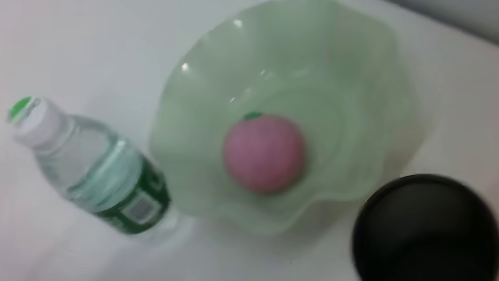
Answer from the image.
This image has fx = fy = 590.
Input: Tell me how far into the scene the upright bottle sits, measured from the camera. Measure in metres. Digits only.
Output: 0.410
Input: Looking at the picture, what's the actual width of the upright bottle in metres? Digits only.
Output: 0.059
